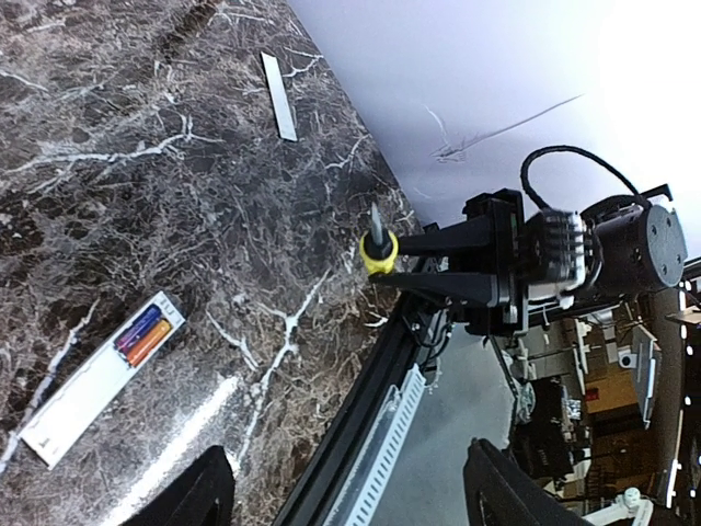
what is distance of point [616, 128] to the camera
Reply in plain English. Maybe 537 mm.
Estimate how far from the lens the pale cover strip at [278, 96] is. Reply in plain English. I'd estimate 474 mm.
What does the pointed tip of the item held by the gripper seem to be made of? Grey metal
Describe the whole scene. A black robot gripper holds a small pointed item with a yellow ring beside a dark table. On the table are a long white holder with a purple and an orange piece in it, and a separate flat pale strip. A cluttered room is visible beyond the table's edge.
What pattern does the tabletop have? It has a dark, mottled marble pattern with pale branching veins.
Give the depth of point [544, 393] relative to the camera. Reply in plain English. Depth: 3248 mm.
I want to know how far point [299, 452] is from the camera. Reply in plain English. Approximately 336 mm.
